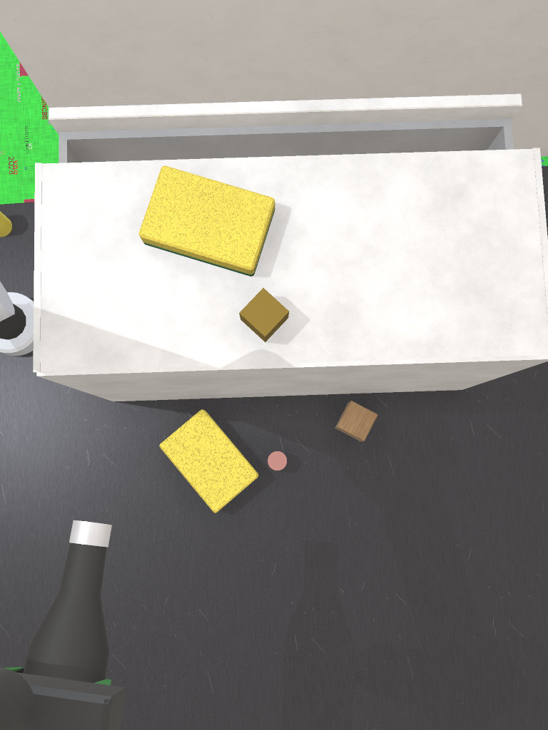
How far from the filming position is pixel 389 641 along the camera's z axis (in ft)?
2.915

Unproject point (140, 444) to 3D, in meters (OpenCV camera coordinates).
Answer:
(-0.173, 0.104, 0.918)

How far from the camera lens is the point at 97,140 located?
0.691 metres

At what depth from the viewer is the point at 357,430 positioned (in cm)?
88.4

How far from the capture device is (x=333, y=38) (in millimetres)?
1223

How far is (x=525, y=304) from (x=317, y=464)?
377 mm

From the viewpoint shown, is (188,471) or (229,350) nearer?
(229,350)

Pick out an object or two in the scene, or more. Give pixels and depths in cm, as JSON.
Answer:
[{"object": "block", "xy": [264, 314], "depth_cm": 59.9}]

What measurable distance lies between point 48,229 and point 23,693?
1.301 feet

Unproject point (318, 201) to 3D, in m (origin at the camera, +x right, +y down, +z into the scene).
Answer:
(0.041, -0.150, 0.644)

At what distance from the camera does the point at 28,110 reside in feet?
5.980

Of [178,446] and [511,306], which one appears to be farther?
[178,446]

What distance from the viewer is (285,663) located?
884 millimetres

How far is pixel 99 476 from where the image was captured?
2.993ft

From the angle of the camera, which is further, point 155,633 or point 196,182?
point 155,633

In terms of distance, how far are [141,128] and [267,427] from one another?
40.9cm

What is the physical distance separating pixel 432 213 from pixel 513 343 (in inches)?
5.47

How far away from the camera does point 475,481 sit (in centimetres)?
91.4
